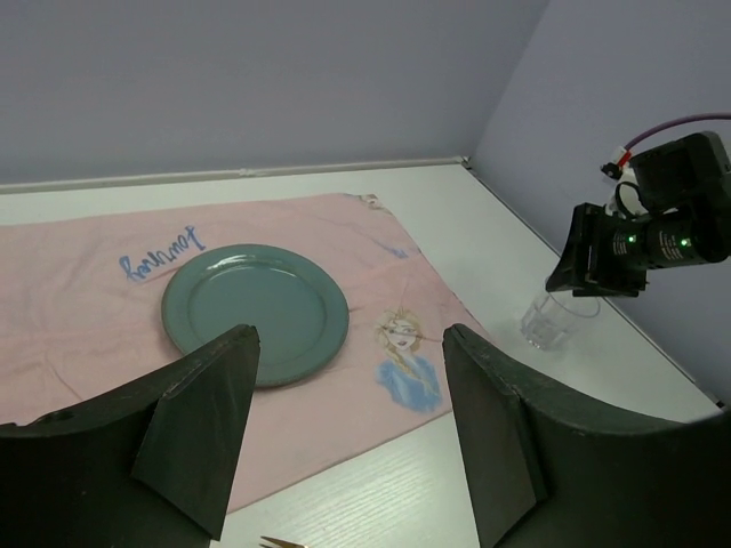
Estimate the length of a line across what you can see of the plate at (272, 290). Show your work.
Physical size: about 21.9 cm
Opposite edges: (175, 274), (339, 348)
Size in pixels = sqrt((339 - 175)^2 + (348 - 274)^2) = 180 px
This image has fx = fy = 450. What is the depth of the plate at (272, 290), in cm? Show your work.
Depth = focal length * physical size / size in pixels = 450 * 21.9 / 180 = 54.8 cm
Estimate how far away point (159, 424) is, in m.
0.079
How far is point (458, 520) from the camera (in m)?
0.443
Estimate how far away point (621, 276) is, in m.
0.504
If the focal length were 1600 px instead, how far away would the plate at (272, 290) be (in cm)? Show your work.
Depth = focal length * physical size / size in pixels = 1600 * 21.9 / 180 = 194.7 cm
